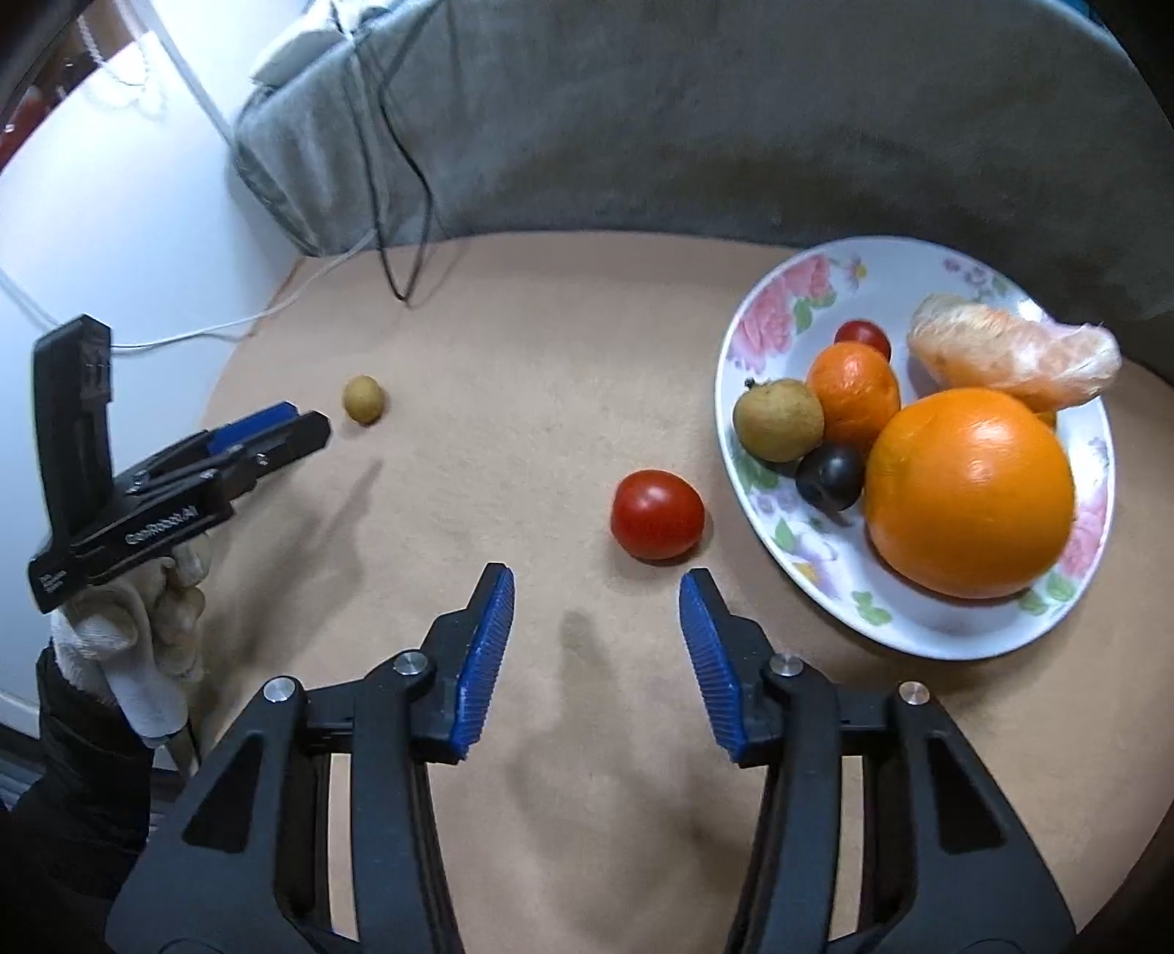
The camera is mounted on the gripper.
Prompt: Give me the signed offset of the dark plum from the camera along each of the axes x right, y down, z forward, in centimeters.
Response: (7.4, 0.4, 12.6)

